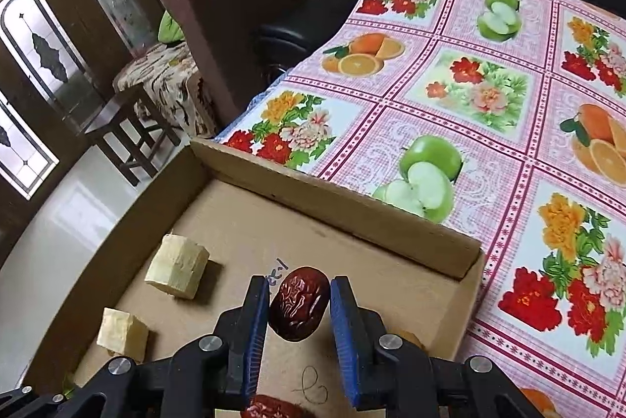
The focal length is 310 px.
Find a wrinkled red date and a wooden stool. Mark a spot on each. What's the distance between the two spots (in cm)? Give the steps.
Wrinkled red date: at (301, 300), depth ≈ 11.6 cm
Wooden stool: at (120, 110), depth ≈ 134.9 cm
Gap in the image plane ≈ 107.7 cm
Depth gap = 134.9 - 11.6 = 123.3 cm
Total distance = sqrt(gap in the image plane^2 + depth gap^2) = sqrt(107.7^2 + 123.3^2) = 163.7 cm
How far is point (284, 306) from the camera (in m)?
0.117
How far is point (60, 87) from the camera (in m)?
1.964
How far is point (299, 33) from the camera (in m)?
1.006
